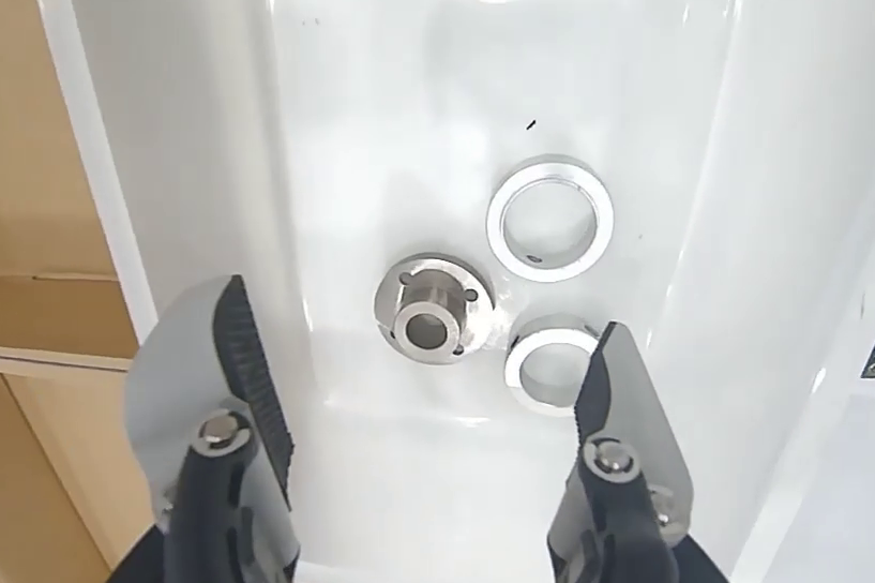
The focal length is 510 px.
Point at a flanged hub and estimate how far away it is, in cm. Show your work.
Location: (437, 304)
Edges: (374, 310), (495, 310)
Size in pixels = 495 - 374 = 121 px
Physical size: about 5.6 cm
Depth = focal length * physical size / size in pixels = 510 * 5.6 / 121 = 23.6 cm
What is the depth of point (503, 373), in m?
0.241
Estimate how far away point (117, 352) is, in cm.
21.3
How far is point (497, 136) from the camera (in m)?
0.202
